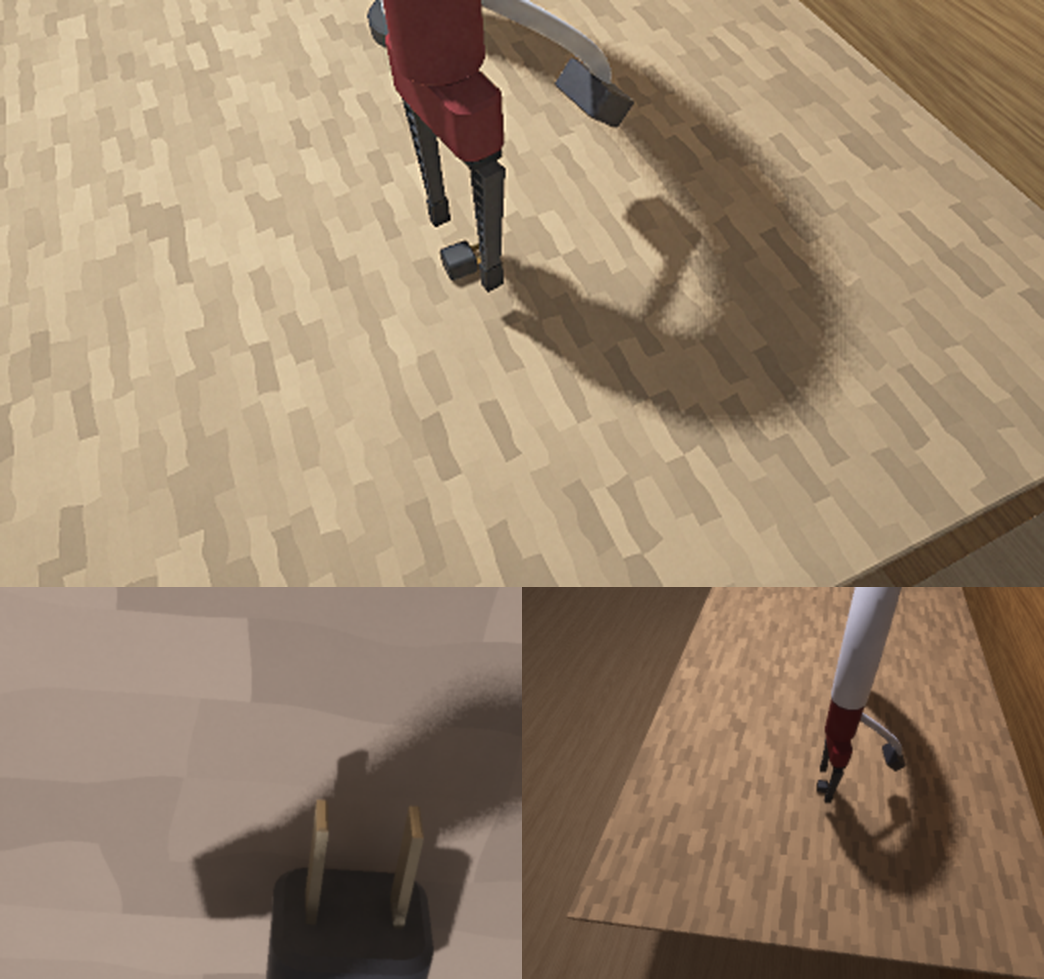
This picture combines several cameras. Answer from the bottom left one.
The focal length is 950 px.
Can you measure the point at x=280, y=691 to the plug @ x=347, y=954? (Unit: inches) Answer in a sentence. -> The 3D distance between the point at x=280, y=691 and the plug @ x=347, y=954 comes to 1.5in.
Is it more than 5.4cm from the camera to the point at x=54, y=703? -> yes
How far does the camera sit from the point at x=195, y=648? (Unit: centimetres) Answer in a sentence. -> The point at x=195, y=648 is at a depth of 12.3cm.
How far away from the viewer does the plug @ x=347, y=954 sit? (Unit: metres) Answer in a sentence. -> The depth of the plug @ x=347, y=954 is 0.133m.
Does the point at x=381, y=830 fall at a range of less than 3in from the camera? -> no
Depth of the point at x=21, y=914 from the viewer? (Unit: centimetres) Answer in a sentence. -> The point at x=21, y=914 sits 15.7cm from the camera.
